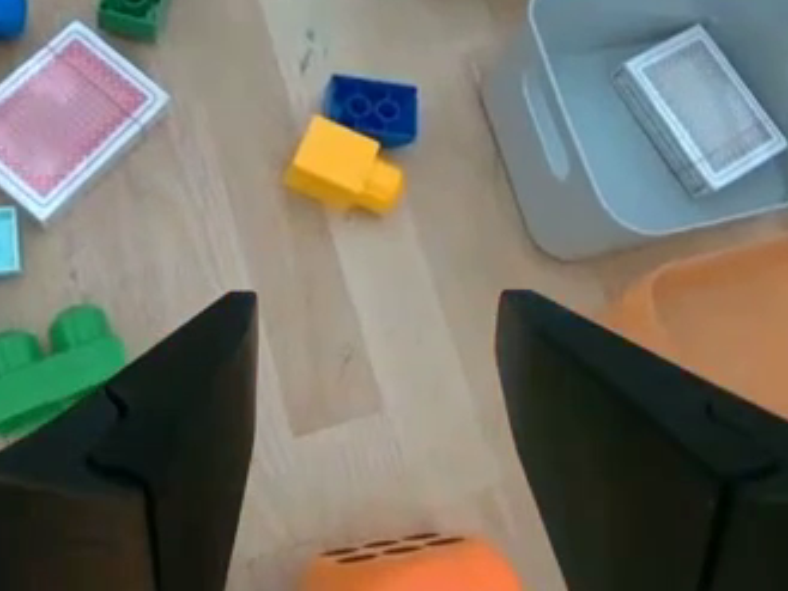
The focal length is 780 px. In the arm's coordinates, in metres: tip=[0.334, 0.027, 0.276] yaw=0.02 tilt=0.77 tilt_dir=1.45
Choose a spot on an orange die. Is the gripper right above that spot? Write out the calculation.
Orange die: pixel (405, 575)
Going straight down, the gripper lands at: (241, 453)
Offset right in the image ≈ 0.057 m
Offset up in the image ≈ -0.047 m
Image right, in the arm's axes = (cos(yaw), sin(yaw)) = (cos(0.02), sin(0.02)) = (1.000, 0.020)
Image up, in the arm's axes = (-sin(yaw), cos(yaw)) = (-0.020, 1.000)
Move = offset right × image right + offset up × image up = 0.057 × (1.000, 0.020) + (-0.047) × (-0.020, 1.000) = (0.058, -0.046) m
Goal = tip + move = (0.334, 0.027) + (0.058, -0.046) = (0.392, -0.019) m
Length of the move = √(0.058² + (-0.046)²) = 0.074 m
Lined up (within 0.02 m)? 0.074 ≥ 0.02, so no
